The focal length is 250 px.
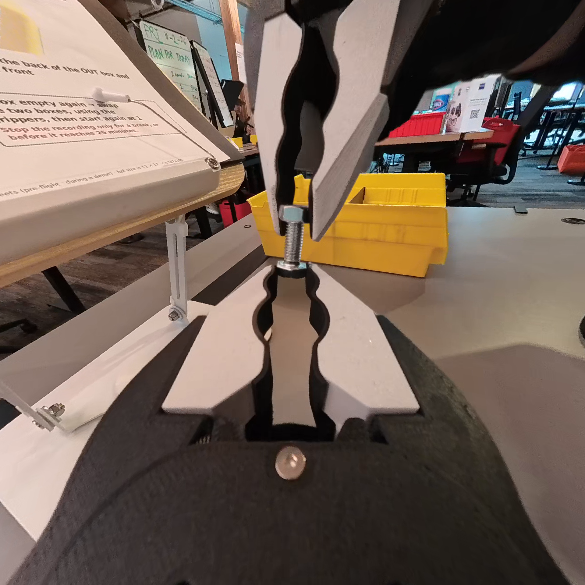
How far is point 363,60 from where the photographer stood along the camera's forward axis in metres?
0.10

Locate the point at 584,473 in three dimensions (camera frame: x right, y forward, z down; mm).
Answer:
(184, 155, 114)

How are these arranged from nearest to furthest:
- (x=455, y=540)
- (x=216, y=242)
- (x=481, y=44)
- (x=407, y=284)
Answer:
(x=455, y=540) < (x=481, y=44) < (x=407, y=284) < (x=216, y=242)

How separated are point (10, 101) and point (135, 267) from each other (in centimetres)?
232.2

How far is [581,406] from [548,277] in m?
0.21

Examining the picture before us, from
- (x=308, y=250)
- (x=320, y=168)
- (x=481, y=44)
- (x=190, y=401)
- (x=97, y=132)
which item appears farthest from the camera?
(x=308, y=250)

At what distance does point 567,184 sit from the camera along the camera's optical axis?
2.99 m

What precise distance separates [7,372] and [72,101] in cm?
29.2

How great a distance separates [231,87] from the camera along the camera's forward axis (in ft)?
6.77

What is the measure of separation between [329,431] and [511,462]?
0.12m

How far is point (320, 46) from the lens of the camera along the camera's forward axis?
0.12 meters

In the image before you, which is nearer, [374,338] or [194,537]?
[194,537]

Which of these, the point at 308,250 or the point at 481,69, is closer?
the point at 481,69

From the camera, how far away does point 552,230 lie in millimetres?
437

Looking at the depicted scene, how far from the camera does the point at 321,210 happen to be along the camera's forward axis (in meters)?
0.12

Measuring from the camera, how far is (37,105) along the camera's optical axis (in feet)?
0.50

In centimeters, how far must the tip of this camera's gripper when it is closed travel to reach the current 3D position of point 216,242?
42.9

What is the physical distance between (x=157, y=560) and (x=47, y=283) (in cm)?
278.6

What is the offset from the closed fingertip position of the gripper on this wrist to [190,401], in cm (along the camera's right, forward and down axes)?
(-2.7, -8.7, 4.4)

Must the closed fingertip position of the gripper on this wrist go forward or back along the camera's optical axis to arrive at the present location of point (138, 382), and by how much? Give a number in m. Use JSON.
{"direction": "back", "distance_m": 0.082}

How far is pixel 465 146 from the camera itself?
1.40 m

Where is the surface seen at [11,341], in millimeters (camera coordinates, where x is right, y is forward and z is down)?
(-1634, 1425, 284)

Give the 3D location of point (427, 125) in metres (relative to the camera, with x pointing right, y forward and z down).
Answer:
(0.759, 1.385, -0.945)

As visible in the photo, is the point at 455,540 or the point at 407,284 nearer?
the point at 455,540

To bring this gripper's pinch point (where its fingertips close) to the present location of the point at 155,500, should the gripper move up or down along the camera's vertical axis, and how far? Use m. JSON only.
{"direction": "down", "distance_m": 0.053}

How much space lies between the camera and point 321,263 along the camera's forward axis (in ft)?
1.36

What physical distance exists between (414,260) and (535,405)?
0.20 metres
